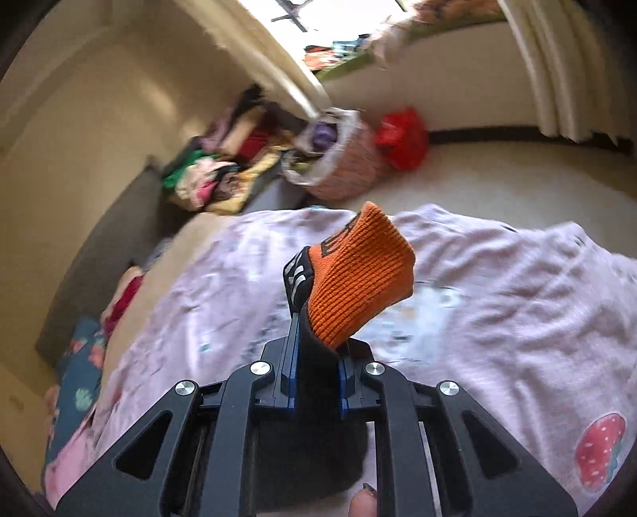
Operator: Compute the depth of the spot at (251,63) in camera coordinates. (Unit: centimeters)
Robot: 119.5 cm
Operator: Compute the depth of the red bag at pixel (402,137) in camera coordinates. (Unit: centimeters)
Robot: 109.0 cm
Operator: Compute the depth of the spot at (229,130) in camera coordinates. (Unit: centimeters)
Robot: 142.6 cm
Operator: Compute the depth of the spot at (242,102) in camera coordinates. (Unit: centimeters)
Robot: 145.3 cm
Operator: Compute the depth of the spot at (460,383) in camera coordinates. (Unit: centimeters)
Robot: 12.0 cm
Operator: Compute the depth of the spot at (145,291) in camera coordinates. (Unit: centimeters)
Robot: 106.1 cm
